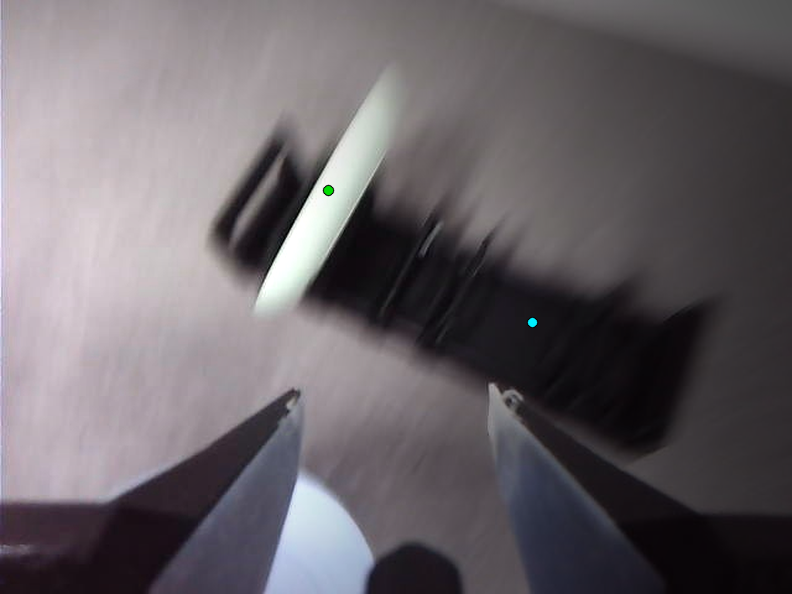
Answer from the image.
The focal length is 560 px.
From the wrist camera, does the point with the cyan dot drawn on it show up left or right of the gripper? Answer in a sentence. To center on the point with the cyan dot drawn on it, the arm must translate right.
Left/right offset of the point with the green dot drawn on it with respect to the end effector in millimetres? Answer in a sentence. Compared with the fingertips, the point with the green dot drawn on it sits off to the side by 49 millimetres left.
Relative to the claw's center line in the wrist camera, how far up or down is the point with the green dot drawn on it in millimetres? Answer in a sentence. The TCP, moving up or down in the tool frame to center on the point with the green dot drawn on it, needs to go 5 millimetres up.
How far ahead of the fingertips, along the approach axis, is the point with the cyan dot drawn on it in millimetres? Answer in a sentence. For the fingertips to be even with the point with the cyan dot drawn on it, the arm must advance 346 millimetres.
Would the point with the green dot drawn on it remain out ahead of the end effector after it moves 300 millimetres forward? No.
